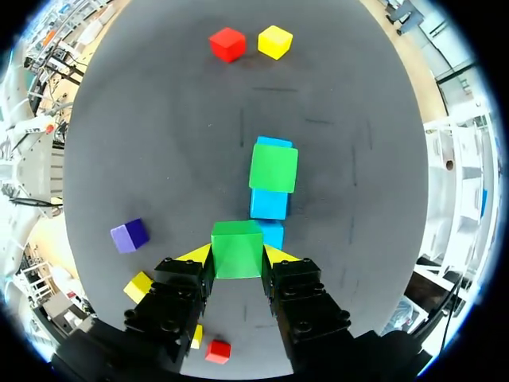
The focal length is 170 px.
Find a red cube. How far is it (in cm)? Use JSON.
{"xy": [228, 41], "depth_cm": 13.2}
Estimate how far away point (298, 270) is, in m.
0.07
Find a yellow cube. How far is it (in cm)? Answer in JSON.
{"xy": [276, 44], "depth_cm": 13.4}
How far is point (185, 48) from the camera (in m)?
0.16
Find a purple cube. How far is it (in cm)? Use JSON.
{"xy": [130, 236], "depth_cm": 13.8}
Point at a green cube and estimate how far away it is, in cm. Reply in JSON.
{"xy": [273, 162], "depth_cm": 10.6}
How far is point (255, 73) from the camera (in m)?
0.16
